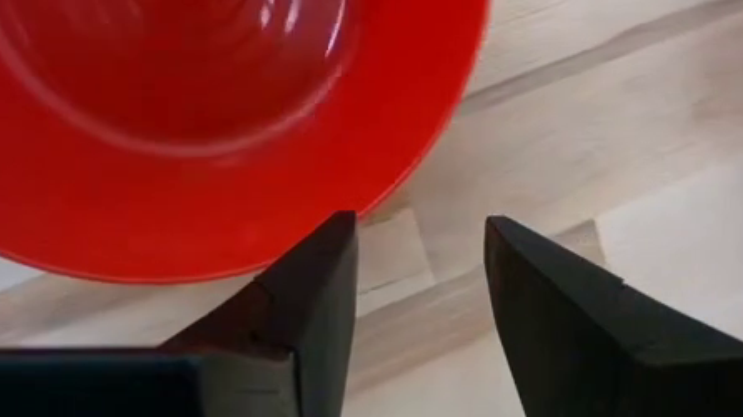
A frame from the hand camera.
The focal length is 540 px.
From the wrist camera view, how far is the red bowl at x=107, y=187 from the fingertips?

77 mm.

